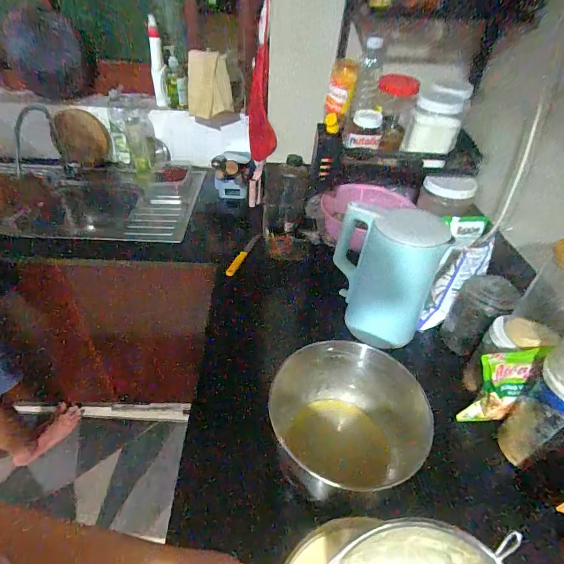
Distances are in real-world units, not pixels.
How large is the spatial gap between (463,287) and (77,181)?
4.311 ft

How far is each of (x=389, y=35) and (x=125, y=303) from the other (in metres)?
0.929

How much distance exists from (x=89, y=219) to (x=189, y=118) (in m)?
0.538

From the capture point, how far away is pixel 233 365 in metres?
0.959

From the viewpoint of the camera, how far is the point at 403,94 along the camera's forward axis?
83.3 centimetres

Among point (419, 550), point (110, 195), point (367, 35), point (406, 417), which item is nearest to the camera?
point (419, 550)

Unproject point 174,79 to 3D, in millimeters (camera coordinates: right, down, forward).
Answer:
(-359, -678, 1201)

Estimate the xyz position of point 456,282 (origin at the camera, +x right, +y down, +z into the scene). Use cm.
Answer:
(35.0, 0.0, 71.8)

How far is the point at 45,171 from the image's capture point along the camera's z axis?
1.316 meters

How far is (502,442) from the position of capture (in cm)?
59.4

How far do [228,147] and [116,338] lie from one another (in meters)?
0.825

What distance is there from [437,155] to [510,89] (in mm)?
210

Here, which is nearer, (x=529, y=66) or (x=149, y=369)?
(x=529, y=66)

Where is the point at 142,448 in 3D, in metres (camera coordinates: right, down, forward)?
(-0.557, 0.665, 1.431)

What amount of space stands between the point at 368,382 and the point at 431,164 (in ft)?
1.637

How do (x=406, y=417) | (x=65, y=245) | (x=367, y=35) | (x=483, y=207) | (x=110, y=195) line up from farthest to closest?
(x=110, y=195) → (x=65, y=245) → (x=483, y=207) → (x=367, y=35) → (x=406, y=417)

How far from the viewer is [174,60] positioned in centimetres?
110.9

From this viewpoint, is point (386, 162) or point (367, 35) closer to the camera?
point (367, 35)

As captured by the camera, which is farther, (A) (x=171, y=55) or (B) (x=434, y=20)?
(A) (x=171, y=55)

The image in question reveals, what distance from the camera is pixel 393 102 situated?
2.748 ft

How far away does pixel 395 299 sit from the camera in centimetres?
72.6

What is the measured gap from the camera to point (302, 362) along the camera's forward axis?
0.605 meters

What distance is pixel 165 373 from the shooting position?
1.186 meters
